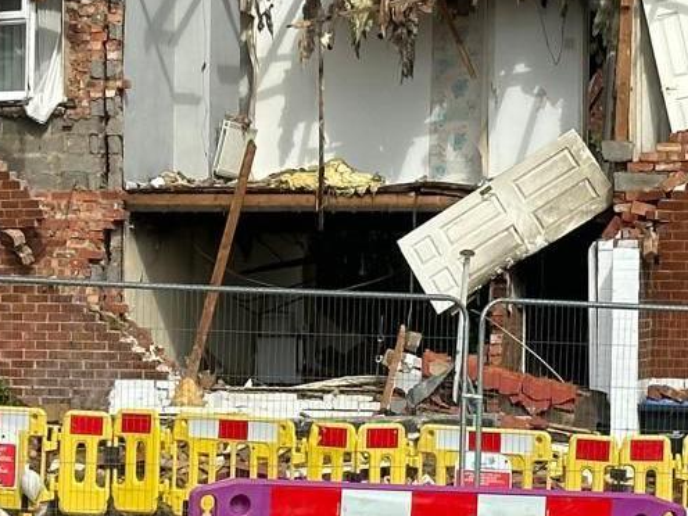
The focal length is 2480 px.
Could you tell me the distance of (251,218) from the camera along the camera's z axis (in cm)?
2816

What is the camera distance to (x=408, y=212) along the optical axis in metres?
27.2

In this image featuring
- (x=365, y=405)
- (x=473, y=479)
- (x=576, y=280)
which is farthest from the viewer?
(x=576, y=280)

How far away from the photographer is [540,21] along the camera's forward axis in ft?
90.8

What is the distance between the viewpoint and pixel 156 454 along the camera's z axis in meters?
18.4

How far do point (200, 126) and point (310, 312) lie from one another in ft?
13.1

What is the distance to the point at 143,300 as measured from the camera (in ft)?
84.3

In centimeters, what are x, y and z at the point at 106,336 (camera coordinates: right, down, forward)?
(-234, 77, 2450)

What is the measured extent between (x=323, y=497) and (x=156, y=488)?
8.72 meters

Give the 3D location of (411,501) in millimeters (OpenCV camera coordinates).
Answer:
(265, 957, 9785)

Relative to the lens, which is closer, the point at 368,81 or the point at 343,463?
the point at 343,463

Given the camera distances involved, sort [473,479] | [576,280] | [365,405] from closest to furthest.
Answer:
[473,479]
[365,405]
[576,280]

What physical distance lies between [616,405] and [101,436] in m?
5.60

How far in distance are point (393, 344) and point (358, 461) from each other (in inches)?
263

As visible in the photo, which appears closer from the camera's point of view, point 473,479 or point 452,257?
point 473,479

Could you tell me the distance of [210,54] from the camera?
28896 millimetres

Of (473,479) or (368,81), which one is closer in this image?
(473,479)

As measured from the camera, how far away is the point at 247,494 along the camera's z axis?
32.1 ft

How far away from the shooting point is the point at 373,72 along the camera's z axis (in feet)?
93.7

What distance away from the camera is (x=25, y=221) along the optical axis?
86.3 feet

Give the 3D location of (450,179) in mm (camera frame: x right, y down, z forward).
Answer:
(1199, -885, 27981)

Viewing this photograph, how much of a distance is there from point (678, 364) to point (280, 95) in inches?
292

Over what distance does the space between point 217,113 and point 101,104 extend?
2.81m
